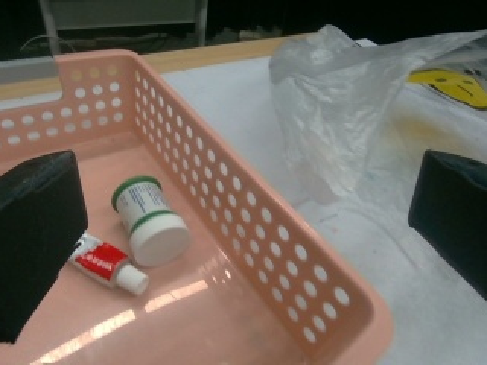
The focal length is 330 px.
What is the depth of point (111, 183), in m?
0.284
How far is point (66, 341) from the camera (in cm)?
19.3
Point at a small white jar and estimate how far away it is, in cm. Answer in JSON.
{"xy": [155, 227], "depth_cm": 21.1}
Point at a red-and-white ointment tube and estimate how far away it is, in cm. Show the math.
Pixel: (98, 257)
Edges: (102, 281), (120, 251)
Size in the image = √((120 - 102)² + (281 - 251)²) = 35 px
True size ≈ 2.1 cm
Distance = focal length × true size / size in the image = 330 × 2.1 / 35 = 19.8 cm
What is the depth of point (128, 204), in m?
0.229
